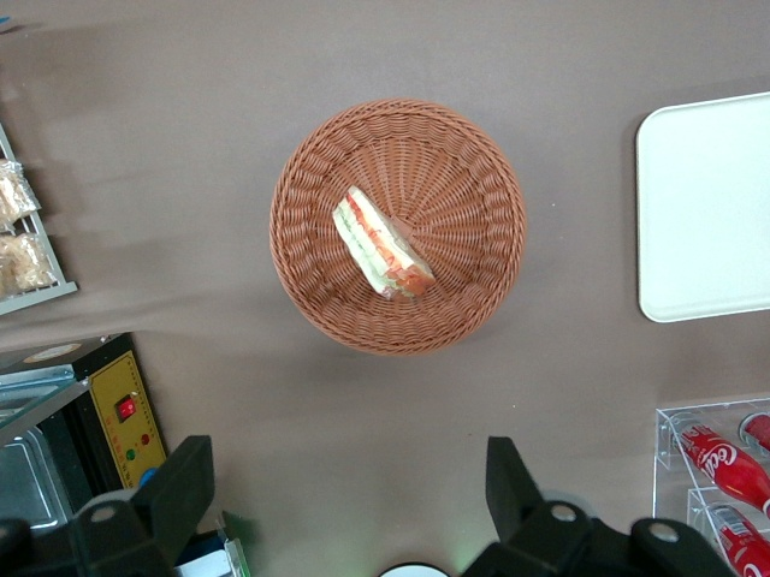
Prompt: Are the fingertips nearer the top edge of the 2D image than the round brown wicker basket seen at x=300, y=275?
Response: No.

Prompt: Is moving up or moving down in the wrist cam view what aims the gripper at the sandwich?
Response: up

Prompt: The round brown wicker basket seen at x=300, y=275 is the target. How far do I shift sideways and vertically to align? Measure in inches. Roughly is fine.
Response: left: 4; up: 0

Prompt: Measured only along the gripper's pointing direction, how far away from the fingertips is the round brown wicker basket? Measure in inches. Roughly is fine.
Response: 16

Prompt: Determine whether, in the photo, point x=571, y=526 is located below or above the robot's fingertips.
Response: Below.

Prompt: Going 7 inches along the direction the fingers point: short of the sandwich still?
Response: Yes.

